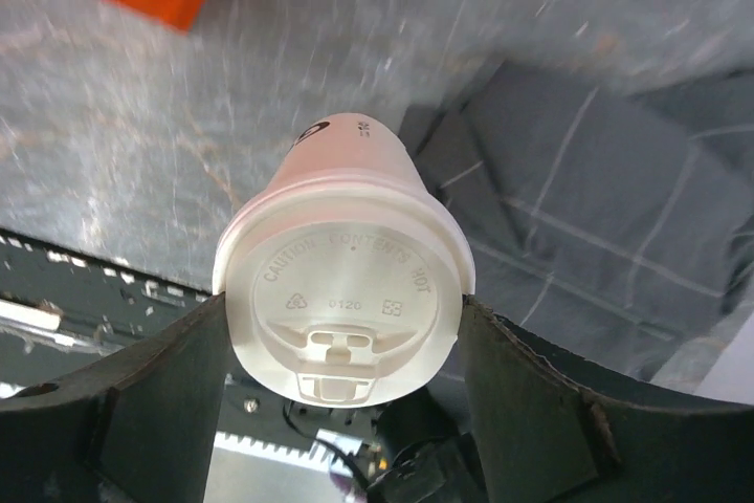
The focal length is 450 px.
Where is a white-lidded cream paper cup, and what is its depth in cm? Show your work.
Location: (344, 271)
Opposite edges: (263, 384), (423, 186)
Size in pixels = sqrt((423 - 263)^2 + (384 - 186)^2) = 255 px
Physical size: about 8.1 cm
Distance = focal length * physical size / size in pixels = 450 * 8.1 / 255 = 14.3 cm
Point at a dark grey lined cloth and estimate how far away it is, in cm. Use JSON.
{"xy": [597, 186], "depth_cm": 28.9}
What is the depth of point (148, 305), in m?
0.33
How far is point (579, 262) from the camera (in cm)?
29.5
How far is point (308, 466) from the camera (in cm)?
39.9
